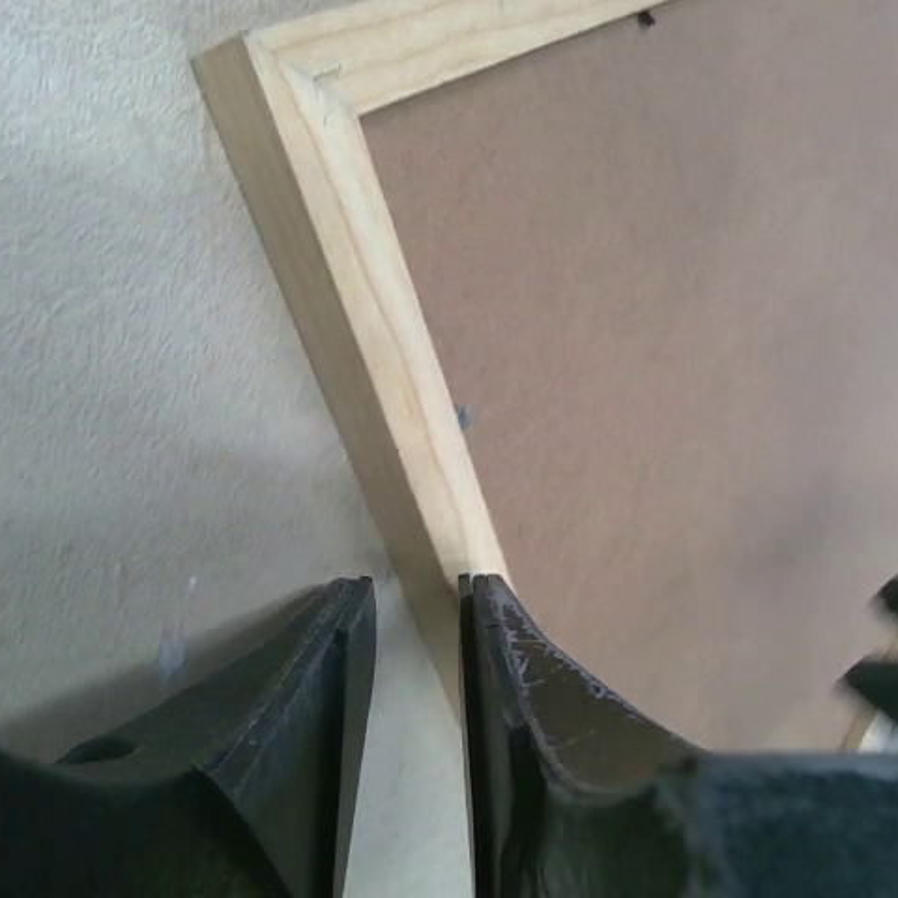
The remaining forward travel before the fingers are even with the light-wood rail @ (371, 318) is 22 millimeters.
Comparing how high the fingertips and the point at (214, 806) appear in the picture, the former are higher.
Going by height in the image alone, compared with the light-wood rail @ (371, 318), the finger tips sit lower.
